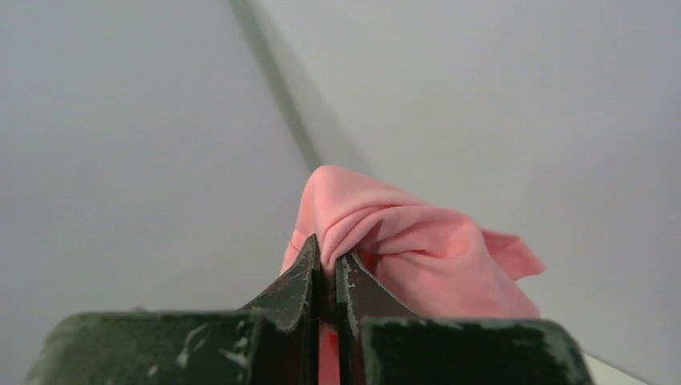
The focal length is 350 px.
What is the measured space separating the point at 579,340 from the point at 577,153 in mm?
383

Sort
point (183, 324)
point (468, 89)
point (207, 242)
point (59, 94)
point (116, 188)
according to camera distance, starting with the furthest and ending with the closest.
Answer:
1. point (207, 242)
2. point (116, 188)
3. point (59, 94)
4. point (468, 89)
5. point (183, 324)

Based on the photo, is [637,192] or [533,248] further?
[533,248]

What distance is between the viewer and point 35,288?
671mm

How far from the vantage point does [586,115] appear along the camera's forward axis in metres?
0.40

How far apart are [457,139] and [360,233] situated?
19.27 inches

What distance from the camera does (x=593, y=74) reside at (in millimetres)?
369

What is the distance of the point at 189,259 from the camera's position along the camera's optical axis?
2.770 feet

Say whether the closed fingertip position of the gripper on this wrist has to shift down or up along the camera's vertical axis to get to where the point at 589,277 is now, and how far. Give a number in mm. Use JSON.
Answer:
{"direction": "down", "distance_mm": 105}

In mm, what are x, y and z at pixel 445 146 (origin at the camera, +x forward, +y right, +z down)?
(590, 178, -83)

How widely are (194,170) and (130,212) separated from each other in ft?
0.53

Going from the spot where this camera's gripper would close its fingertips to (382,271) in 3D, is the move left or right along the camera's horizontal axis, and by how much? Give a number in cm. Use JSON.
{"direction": "right", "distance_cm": 2.0}

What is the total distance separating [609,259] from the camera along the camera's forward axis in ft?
1.58

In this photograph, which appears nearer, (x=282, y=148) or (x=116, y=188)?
(x=116, y=188)

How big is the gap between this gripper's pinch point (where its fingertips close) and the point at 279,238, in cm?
86.2

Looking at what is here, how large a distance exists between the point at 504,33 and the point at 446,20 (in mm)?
81

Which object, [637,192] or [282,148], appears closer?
[637,192]

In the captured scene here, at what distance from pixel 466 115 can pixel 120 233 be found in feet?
2.39

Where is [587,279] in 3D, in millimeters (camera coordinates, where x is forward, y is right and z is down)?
(527, 379, 130)

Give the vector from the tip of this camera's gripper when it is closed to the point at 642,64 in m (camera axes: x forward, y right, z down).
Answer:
(0.186, 0.299, -0.148)

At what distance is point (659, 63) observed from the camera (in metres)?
0.33

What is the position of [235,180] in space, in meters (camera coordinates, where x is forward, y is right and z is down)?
(0.875, -0.265, -0.037)

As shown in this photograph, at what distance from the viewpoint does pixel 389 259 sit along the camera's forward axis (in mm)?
135

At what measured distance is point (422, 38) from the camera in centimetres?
50.1

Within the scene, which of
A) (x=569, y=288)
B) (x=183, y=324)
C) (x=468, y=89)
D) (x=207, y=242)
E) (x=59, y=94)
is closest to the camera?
(x=183, y=324)

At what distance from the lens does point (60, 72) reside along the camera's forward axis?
0.63m

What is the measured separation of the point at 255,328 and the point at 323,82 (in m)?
0.75
